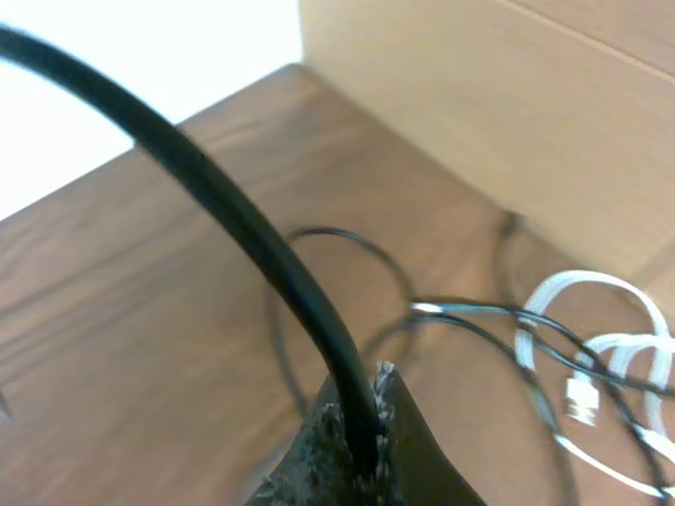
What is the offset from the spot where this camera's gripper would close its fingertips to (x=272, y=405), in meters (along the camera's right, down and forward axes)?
(-0.048, 0.072, 0.224)

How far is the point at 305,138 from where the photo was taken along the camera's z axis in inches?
18.06

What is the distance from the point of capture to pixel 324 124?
0.469 meters

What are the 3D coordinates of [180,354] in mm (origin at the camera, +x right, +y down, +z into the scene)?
(-115, 75, 340)

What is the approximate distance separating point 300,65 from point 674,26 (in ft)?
1.198

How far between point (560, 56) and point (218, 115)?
326mm

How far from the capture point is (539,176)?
14.68 inches

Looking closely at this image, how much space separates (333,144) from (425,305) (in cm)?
19.2

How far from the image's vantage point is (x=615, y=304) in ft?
1.165

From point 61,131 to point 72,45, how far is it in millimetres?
72

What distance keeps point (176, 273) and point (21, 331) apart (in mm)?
119

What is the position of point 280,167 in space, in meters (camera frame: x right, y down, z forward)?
(-0.054, -0.081, 0.437)

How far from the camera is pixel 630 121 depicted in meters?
0.289

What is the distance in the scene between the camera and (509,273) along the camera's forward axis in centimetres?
37.2

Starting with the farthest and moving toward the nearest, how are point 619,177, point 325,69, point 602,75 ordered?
point 325,69 → point 619,177 → point 602,75

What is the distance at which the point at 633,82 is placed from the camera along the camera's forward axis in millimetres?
273

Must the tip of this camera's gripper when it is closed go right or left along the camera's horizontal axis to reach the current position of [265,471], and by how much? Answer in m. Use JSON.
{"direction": "left", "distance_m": 0.050}

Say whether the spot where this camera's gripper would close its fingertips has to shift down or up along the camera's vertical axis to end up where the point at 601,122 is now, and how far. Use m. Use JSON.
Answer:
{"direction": "up", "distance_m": 0.124}

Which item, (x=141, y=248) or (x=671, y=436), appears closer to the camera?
(x=671, y=436)

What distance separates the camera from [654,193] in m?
0.307

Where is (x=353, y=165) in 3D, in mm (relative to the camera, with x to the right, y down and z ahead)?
(16, -84, 438)

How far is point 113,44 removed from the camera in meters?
0.364

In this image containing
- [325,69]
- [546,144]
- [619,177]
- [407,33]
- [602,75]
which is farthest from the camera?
[325,69]

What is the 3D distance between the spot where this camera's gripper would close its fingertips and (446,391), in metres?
0.246

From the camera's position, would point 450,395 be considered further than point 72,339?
No

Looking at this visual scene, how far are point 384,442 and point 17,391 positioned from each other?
0.358 m

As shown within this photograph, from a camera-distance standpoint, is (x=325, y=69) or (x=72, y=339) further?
(x=325, y=69)
